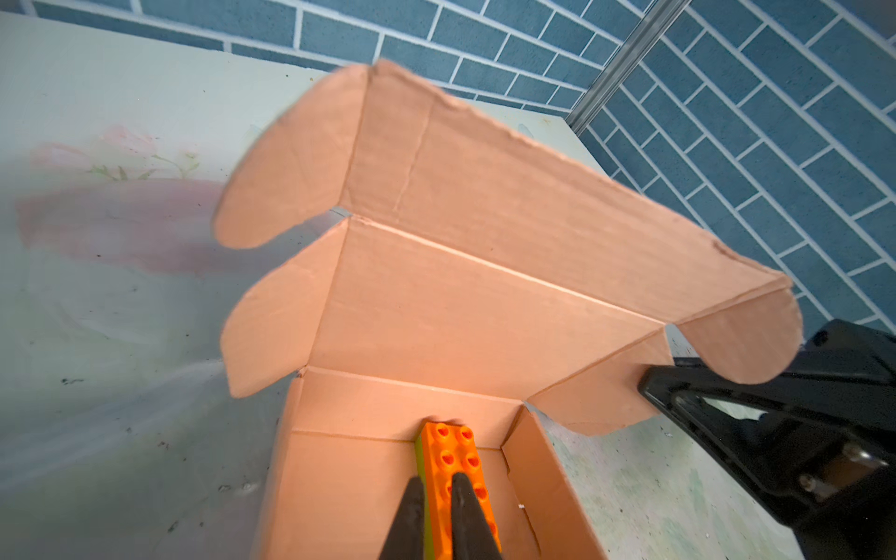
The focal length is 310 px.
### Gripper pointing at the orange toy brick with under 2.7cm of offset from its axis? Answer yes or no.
No.

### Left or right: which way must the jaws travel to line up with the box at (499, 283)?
right

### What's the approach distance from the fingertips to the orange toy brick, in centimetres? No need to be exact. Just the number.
6

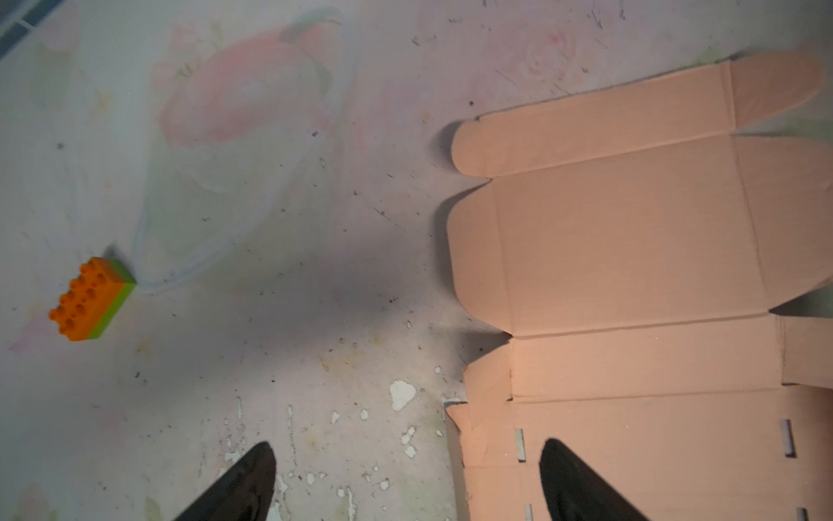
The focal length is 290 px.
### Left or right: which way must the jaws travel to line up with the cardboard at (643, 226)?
right

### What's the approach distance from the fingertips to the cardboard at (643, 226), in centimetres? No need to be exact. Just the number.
12

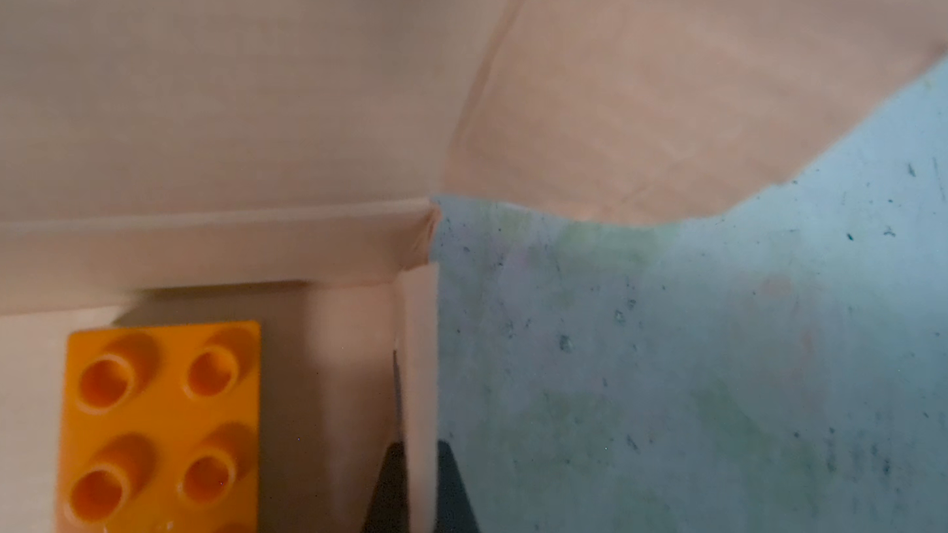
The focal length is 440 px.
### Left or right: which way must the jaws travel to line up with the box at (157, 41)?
left

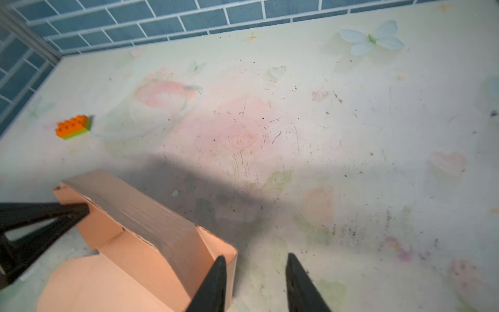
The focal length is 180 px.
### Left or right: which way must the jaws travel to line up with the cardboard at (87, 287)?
left

